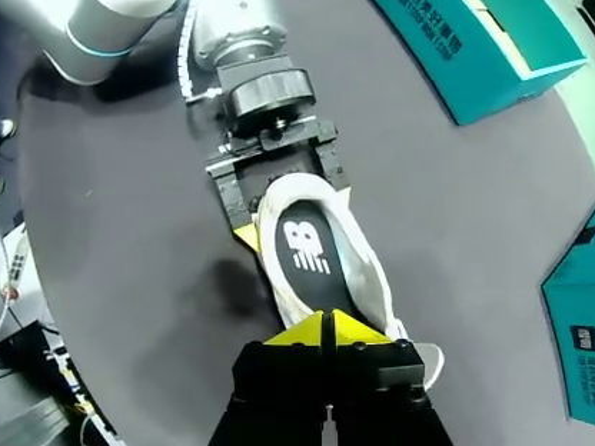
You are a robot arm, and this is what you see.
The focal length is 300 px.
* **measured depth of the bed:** can't see any bed
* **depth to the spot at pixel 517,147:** 39.1 cm
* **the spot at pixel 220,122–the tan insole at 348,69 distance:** not in frame
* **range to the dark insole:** 29.0 cm
